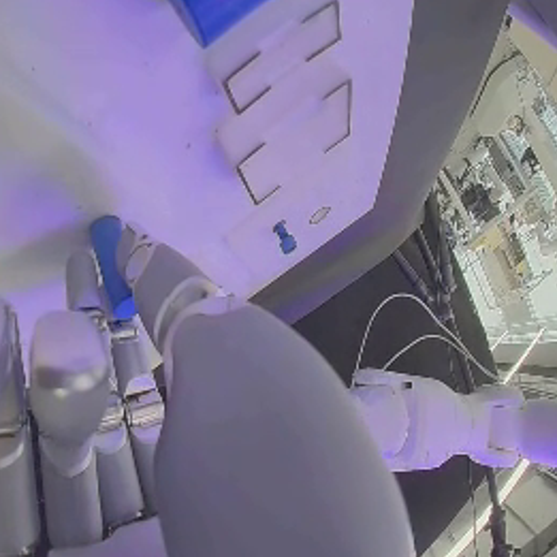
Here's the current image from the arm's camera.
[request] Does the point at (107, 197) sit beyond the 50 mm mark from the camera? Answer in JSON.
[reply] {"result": true}
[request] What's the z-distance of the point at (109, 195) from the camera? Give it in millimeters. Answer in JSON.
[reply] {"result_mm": 121}
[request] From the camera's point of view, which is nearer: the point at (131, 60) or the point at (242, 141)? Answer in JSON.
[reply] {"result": "point at (131, 60)"}
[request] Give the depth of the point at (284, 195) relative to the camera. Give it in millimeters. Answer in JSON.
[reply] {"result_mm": 210}
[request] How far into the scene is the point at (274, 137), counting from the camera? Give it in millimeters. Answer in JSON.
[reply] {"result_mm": 138}
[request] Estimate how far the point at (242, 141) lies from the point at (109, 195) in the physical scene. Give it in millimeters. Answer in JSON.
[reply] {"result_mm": 66}
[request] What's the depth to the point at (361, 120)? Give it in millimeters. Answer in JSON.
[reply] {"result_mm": 196}
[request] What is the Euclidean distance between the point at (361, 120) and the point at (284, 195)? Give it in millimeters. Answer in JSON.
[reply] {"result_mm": 70}
